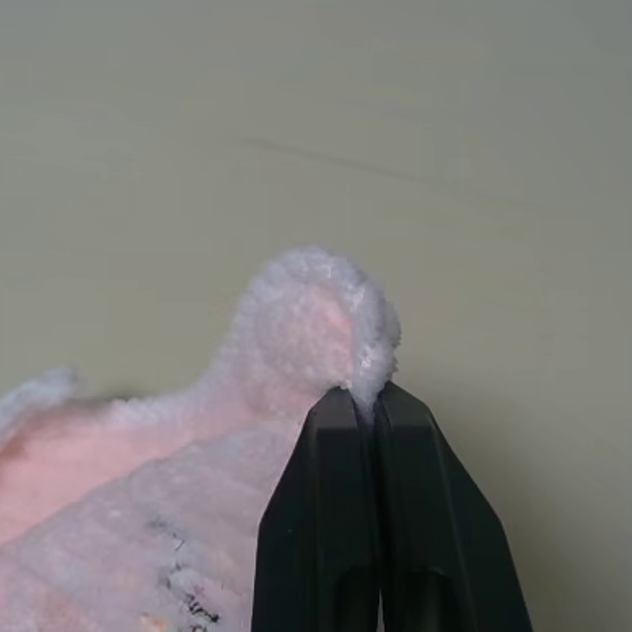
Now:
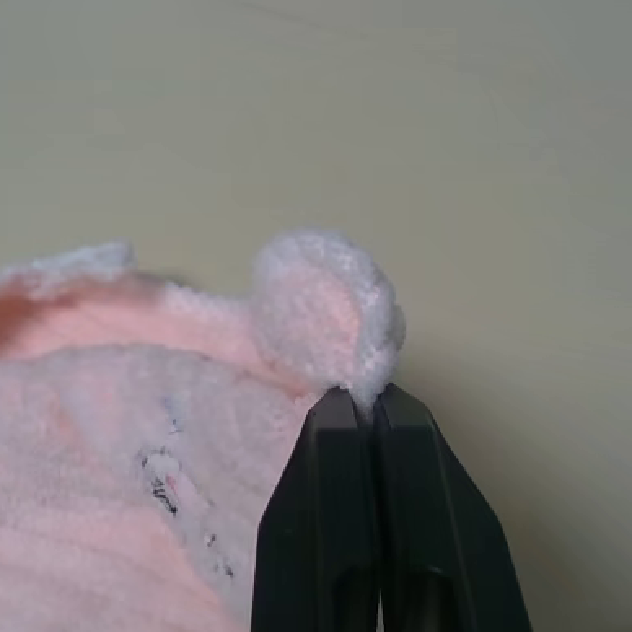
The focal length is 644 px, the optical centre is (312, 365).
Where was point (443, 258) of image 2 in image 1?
[437, 389]
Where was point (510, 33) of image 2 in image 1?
[471, 158]
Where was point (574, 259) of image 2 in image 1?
[564, 379]
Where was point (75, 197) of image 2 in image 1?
[56, 357]
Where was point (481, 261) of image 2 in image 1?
[474, 389]
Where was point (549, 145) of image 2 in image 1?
[524, 266]
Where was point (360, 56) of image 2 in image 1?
[330, 190]
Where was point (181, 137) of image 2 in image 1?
[160, 286]
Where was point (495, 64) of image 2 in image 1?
[461, 190]
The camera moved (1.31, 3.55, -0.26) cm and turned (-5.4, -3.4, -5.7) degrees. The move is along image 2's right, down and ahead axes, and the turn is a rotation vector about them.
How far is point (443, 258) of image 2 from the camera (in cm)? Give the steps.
In image 1: (437, 389)
Lens distortion: small
Corrected for the turn = (437, 389) rotated by (5.4, 3.4, 5.7) degrees = (477, 343)
Parallax in y = 343 - 258 = 85 px
Pixels from centre = 343 - 365 = -22 px
Depth = (focal length * move down - pixels from centre * move ahead) / parallax = (644 * 3.55 - (-22) * (-0.26)) / 85 = (2286.2 - 5.72) / 85 = 2280.48 / 85 = 26.8 cm
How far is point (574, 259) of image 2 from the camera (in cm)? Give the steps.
In image 1: (564, 379)
Lens distortion: small
Corrected for the turn = (564, 379) rotated by (5.4, 3.4, 5.7) degrees = (610, 345)
Parallax in y = 345 - 259 = 86 px
Pixels from centre = 345 - 365 = -20 px
Depth = (focal length * move down - pixels from centre * move ahead) / parallax = (644 * 3.55 - (-20) * (-0.26)) / 86 = (2286.2 - 5.2) / 86 = 2281 / 86 = 26.5 cm
